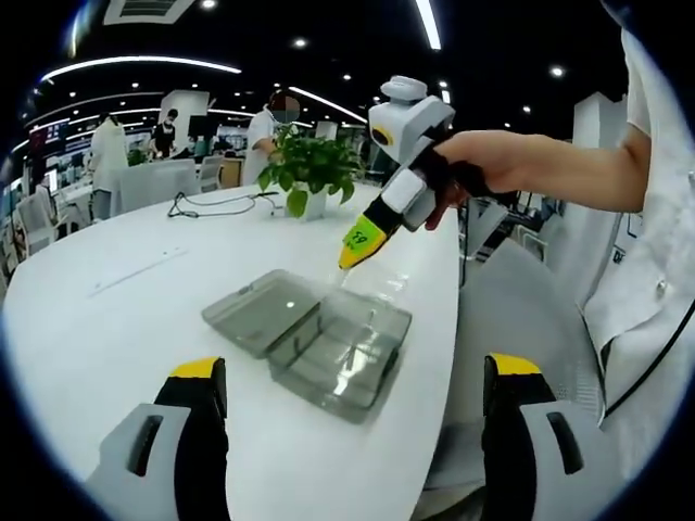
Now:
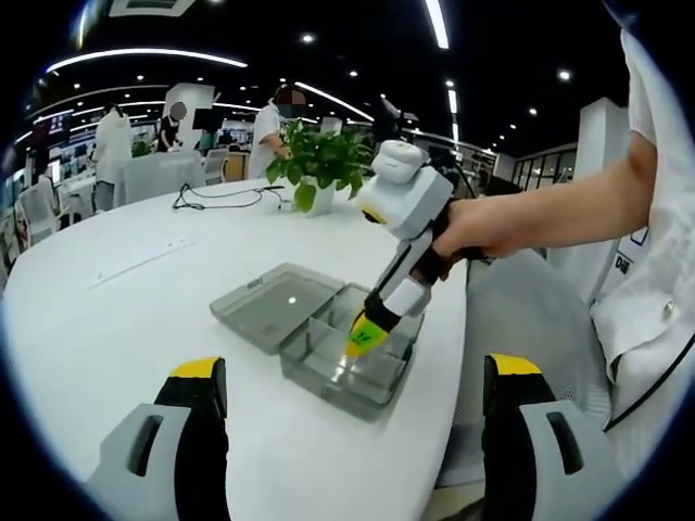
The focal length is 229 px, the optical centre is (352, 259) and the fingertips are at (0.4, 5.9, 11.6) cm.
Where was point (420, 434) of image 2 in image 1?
[412, 436]
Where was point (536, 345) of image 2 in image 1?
[530, 345]
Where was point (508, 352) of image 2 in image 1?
[506, 352]
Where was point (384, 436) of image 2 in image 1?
[373, 439]
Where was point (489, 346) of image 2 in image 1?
[480, 347]
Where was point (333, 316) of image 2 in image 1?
[321, 321]
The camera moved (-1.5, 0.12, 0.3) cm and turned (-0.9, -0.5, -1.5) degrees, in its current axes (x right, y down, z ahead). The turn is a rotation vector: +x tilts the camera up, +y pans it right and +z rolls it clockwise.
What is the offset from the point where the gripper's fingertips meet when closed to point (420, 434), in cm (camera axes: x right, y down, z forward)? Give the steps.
In image 1: (412, 436)
Lens distortion: too large to triangulate
Depth by eye ≈ 17.1 cm
Right of the camera ≈ 6.8 cm
Down from the camera ≈ 17.5 cm
From the fingertips = (right, down, depth) − fingertips = (6.8, 17.5, 17.1) − (0.4, 5.9, 11.6) = (6.4, 11.6, 5.5) cm
Between the fingers? no
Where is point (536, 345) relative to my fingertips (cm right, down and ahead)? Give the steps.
In image 1: (530, 345)
Lens distortion: too large to triangulate
Depth by eye ≈ 19.7 cm
Right of the camera ≈ 22.5 cm
Down from the camera ≈ 10.6 cm
From the fingertips = (right, down, depth) − fingertips = (22.5, 10.6, 19.7) − (0.4, 5.9, 11.6) = (22.1, 4.7, 8.1) cm
Between the fingers? no
